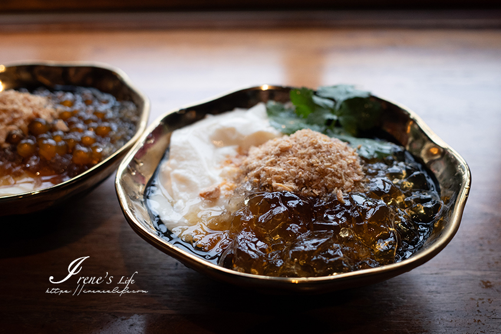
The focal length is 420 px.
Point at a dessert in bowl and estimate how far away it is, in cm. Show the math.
Position in the image: (293, 194)
Endpoints: (116, 185), (464, 203)
Size in pixels = √((464 − 116)² + (203 − 185)²) = 348 px
Physical size ≈ 15.8 cm
Depth = focal length × physical size / size in pixels = 420 × 15.8 / 348 = 19.1 cm
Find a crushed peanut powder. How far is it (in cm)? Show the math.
Position in the image: (304, 164)
Endpoints: (243, 162), (362, 169)
Size in pixels = √((362 − 243)² + (169 − 162)²) = 119 px
Physical size ≈ 5.6 cm
Depth = focal length × physical size / size in pixels = 420 × 5.6 / 119 = 19.8 cm
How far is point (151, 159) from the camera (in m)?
0.219
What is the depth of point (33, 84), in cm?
28.9
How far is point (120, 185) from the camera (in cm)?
18.9
